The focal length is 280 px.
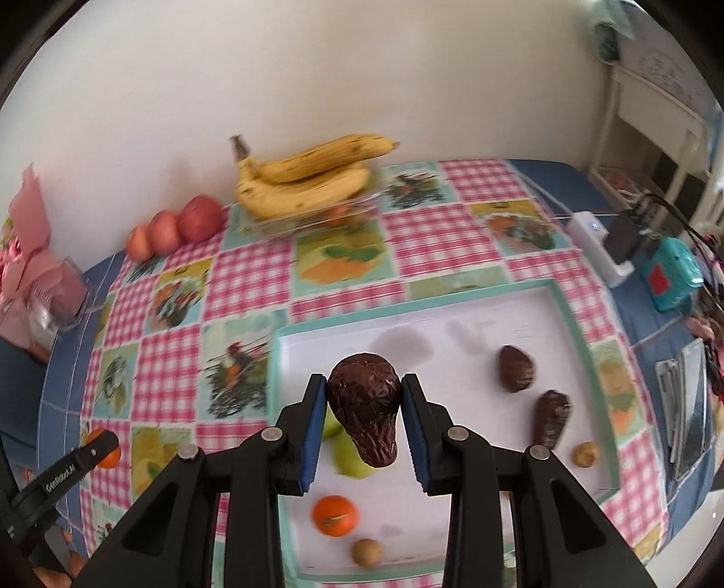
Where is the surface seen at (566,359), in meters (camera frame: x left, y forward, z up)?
(-0.203, 0.216, -0.048)

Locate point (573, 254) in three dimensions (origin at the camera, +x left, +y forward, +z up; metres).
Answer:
(-0.268, 0.270, 0.071)

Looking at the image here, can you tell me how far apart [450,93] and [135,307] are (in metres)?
0.596

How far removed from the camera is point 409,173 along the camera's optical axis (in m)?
0.398

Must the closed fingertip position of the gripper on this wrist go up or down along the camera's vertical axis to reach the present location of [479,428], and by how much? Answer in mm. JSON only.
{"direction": "down", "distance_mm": 62}

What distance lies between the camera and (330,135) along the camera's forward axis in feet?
1.203

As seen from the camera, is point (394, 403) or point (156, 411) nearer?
point (394, 403)

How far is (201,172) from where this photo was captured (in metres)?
0.374

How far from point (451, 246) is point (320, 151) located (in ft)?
0.640

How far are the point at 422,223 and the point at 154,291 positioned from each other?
0.405m

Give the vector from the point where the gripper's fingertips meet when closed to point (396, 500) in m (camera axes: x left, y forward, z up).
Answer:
(-0.028, 0.054, -0.115)

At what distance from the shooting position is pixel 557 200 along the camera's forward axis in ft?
1.060

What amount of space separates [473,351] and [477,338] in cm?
1.4

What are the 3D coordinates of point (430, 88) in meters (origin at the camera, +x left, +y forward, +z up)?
(-0.105, 0.310, 0.336)

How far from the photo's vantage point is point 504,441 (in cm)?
19.2

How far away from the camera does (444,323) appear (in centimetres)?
25.7

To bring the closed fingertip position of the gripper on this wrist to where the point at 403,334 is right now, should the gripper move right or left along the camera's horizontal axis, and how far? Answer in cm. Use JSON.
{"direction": "right", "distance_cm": 3.9}

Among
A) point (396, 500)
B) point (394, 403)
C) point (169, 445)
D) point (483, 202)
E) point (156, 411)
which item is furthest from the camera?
point (483, 202)

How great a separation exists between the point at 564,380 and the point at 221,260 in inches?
17.31

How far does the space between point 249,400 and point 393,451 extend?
182mm

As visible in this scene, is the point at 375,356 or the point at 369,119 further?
the point at 369,119

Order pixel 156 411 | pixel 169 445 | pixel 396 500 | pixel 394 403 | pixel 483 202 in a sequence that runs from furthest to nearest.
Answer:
pixel 483 202
pixel 156 411
pixel 169 445
pixel 396 500
pixel 394 403

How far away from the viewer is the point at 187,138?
12.53 inches

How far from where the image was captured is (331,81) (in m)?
0.294

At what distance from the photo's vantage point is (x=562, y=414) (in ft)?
0.544

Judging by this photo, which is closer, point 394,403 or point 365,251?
point 394,403

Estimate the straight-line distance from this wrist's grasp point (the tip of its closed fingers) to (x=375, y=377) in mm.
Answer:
24
